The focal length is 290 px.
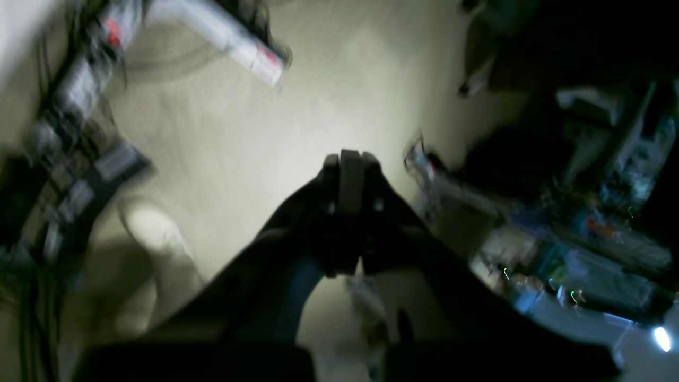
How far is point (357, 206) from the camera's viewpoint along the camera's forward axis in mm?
94

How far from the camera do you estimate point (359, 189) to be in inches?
3.79
